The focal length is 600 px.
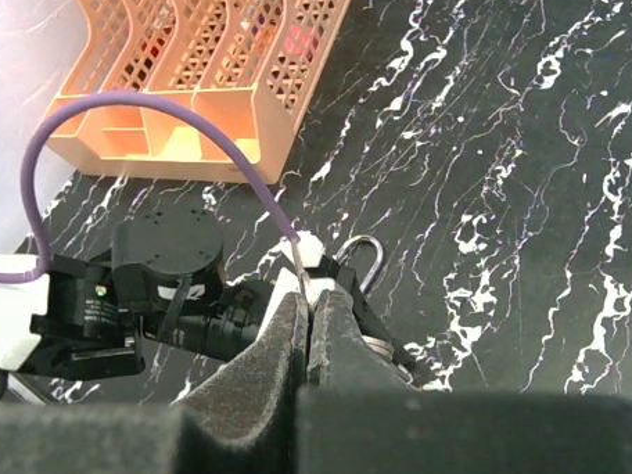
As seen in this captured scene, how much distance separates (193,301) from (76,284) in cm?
8.7

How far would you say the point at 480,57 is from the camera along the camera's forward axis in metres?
0.636

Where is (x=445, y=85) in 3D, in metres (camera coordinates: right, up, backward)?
(0.139, 0.163, -0.637)

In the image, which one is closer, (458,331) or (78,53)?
(458,331)

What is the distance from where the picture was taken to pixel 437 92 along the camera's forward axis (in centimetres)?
63.8

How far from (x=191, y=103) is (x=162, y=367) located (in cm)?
28.5

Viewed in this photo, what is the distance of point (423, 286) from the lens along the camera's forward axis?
1.754ft

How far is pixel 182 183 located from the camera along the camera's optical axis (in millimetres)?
741

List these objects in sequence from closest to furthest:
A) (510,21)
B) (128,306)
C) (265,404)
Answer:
(265,404) → (128,306) → (510,21)

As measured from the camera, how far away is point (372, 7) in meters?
0.751

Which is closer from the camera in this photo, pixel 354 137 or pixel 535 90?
pixel 535 90

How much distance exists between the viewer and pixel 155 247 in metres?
0.380

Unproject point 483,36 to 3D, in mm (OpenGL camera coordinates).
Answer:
(183, 219, -648)

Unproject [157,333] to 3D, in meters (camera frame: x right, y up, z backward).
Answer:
(-0.114, -0.069, -0.439)

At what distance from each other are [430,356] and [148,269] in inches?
9.82

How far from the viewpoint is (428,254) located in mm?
548

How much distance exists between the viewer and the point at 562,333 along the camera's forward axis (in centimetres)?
46.2

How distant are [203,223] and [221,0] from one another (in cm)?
52.9

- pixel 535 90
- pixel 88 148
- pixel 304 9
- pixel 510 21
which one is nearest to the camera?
pixel 535 90

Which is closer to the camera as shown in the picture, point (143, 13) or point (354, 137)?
point (354, 137)

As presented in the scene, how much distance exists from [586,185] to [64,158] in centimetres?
64.4

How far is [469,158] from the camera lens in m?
0.580

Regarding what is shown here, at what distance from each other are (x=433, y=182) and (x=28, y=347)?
0.376 metres
